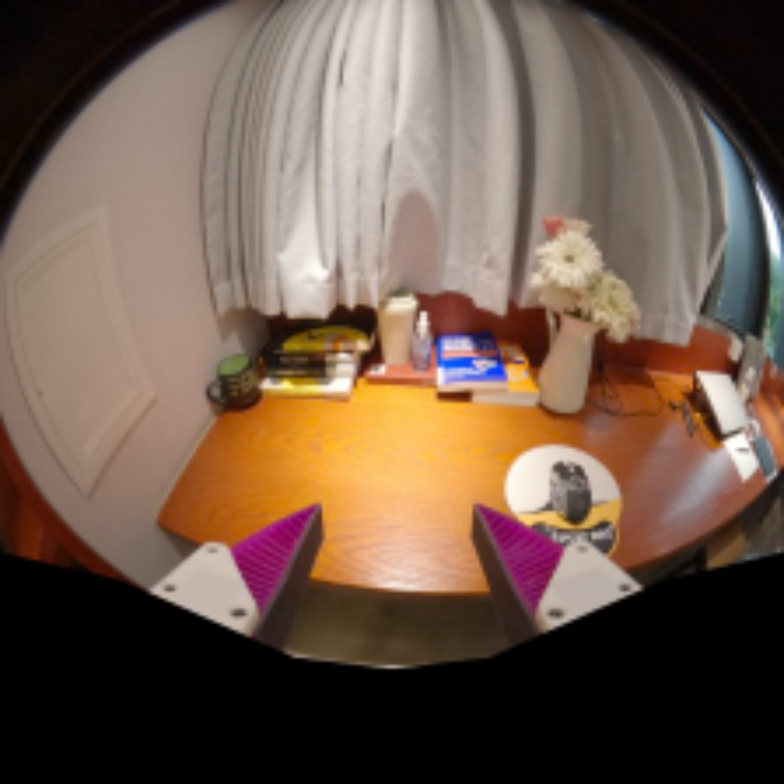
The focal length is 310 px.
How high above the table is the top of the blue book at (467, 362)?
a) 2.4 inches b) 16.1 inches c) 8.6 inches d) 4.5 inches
a

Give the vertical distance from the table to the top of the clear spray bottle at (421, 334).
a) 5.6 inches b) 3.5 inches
a

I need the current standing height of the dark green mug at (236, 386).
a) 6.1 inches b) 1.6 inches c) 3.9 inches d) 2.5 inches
c

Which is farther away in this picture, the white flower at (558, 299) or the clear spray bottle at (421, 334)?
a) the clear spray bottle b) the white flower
a

